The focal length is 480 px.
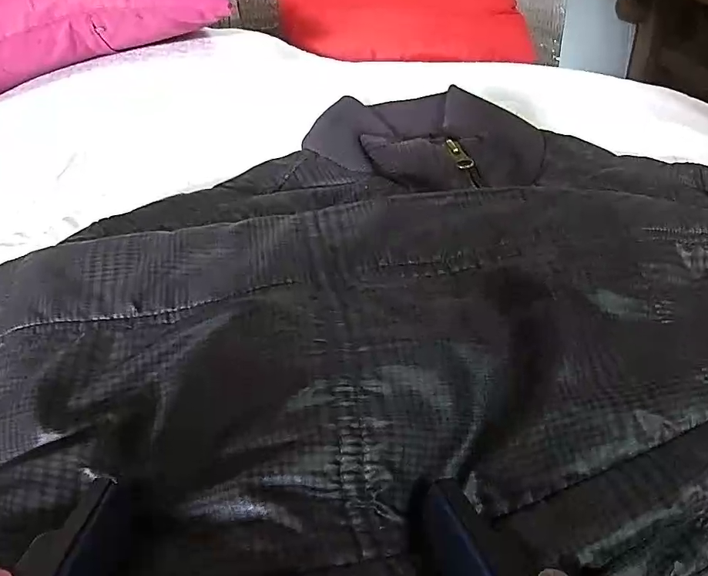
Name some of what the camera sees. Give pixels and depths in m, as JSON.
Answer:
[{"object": "dark quilted jacket", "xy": [389, 333], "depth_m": 0.140}, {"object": "pink pillow", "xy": [41, 32], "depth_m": 0.314}]

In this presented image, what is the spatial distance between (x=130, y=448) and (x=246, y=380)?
0.038 m

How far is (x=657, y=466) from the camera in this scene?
10.2 cm

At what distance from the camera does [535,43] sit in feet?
2.809

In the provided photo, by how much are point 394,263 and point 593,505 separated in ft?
0.343

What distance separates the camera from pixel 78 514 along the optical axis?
7.8cm

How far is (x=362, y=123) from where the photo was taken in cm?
31.4

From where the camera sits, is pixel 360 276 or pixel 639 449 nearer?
pixel 639 449

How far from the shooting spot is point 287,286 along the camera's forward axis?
163mm

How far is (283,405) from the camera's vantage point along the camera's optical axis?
12.0cm

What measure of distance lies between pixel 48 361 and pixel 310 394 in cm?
9.3

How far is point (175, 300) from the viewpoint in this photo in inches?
6.36

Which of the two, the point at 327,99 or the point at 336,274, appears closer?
the point at 336,274

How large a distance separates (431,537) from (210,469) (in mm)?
57

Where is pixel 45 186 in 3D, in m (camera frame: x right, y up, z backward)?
(-0.263, 0.100, -0.343)

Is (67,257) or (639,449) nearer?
(639,449)

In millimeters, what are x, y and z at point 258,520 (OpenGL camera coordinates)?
(-21, -54, -99)

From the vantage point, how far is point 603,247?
17.1 centimetres
